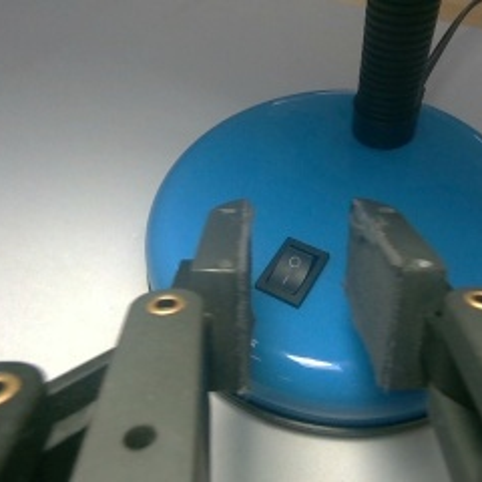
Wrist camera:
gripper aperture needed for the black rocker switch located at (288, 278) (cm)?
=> 1.4 cm wide.
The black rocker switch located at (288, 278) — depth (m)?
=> The black rocker switch located at (288, 278) sits about 0.132 m away.
